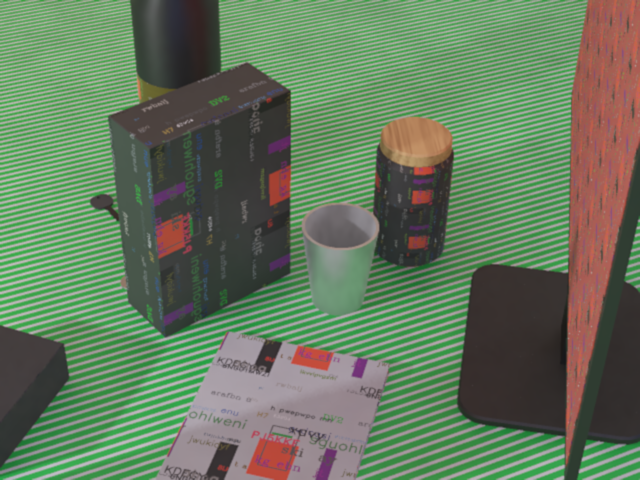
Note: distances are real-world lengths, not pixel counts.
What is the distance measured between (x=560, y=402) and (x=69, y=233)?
0.541 m

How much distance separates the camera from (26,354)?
1035mm

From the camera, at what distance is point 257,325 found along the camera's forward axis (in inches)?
44.77

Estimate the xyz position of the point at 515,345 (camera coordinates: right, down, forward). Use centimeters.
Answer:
(18.5, 10.0, 110.8)

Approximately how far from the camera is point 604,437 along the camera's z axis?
102.1 cm

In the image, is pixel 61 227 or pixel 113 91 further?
pixel 113 91

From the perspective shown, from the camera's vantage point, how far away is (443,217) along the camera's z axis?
3.885 feet

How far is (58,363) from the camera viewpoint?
3.434 ft

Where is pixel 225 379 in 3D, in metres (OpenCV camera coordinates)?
(-0.086, 0.127, 1.065)

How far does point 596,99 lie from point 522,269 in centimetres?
28.6

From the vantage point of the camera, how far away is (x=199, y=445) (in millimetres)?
1002

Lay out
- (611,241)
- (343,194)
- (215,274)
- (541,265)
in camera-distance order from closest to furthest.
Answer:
1. (611,241)
2. (215,274)
3. (541,265)
4. (343,194)

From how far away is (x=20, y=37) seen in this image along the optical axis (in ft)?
5.166

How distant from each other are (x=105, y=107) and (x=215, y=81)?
0.406 m

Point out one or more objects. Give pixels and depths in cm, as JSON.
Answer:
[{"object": "box", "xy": [203, 195], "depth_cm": 105.6}, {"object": "monitor", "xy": [601, 239], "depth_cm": 78.6}]

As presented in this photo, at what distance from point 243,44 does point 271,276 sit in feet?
1.625

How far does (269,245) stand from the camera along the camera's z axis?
1.153 m

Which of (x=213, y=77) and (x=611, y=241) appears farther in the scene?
(x=213, y=77)
